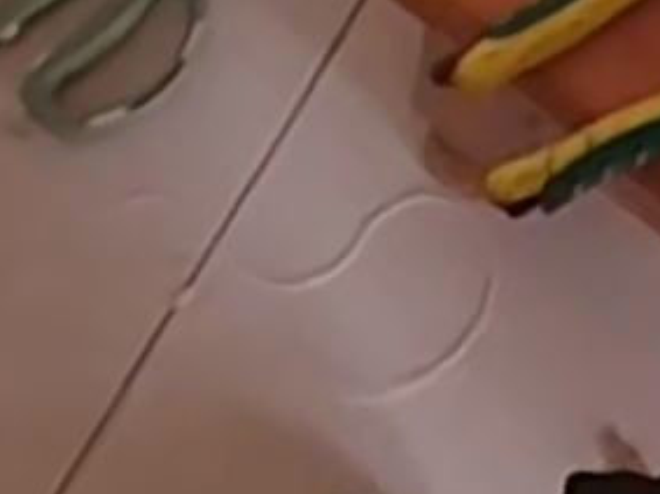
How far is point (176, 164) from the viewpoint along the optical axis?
718 millimetres

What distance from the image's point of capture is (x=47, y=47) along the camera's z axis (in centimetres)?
71.2

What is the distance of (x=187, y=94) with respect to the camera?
2.332 ft

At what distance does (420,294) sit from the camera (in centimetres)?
69.2

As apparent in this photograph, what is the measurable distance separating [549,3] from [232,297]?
0.287m

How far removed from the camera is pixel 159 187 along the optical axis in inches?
28.22

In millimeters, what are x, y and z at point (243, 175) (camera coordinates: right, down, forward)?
(-35, -29, 716)

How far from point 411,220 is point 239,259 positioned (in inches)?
2.78

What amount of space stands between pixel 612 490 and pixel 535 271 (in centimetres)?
40.8

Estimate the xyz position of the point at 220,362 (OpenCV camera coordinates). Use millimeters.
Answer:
(-43, 45, 697)

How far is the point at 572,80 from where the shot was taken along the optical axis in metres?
0.459

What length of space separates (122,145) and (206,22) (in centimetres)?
6.0

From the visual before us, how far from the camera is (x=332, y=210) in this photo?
0.715m

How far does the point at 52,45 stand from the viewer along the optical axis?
0.712 m

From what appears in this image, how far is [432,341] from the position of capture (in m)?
0.695

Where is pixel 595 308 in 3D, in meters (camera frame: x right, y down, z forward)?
(0.109, 0.025, 0.730)

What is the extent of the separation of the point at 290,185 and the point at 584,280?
0.126 meters
